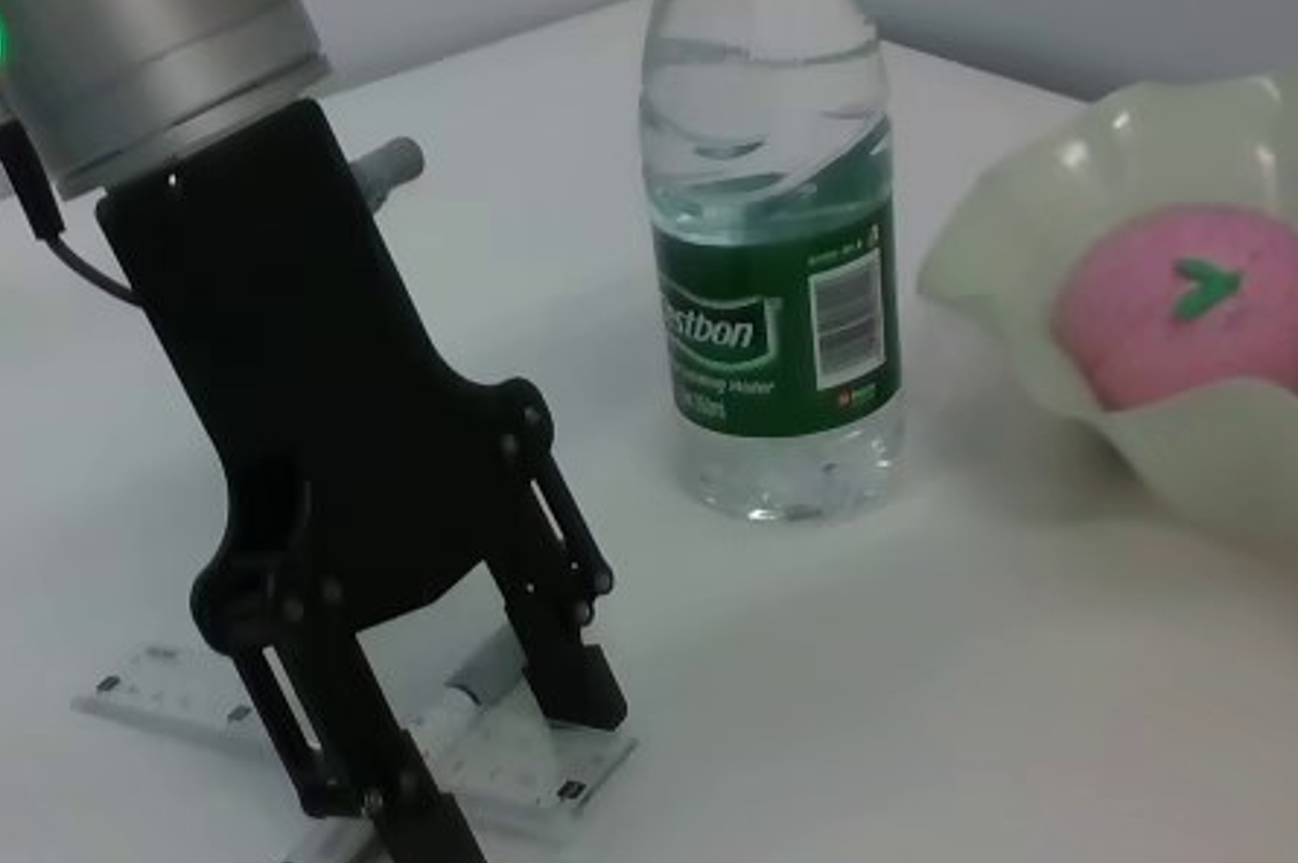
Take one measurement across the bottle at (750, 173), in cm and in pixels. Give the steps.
Actual size: about 5.9 cm
Endpoints: (644, 179), (894, 167)
Size in pixels = sqrt((894 - 644)^2 + (179 - 167)^2) = 250 px
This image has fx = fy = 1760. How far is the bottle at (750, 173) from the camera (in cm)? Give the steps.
Distance from the camera = focal length * actual size / size in pixels = 1760 * 5.9 / 250 = 41.5 cm
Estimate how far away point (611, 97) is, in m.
0.786
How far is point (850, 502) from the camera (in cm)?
46.2
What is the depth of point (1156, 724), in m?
0.375
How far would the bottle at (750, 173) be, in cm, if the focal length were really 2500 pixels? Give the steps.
Distance from the camera = focal length * actual size / size in pixels = 2500 * 5.9 / 250 = 59.0 cm
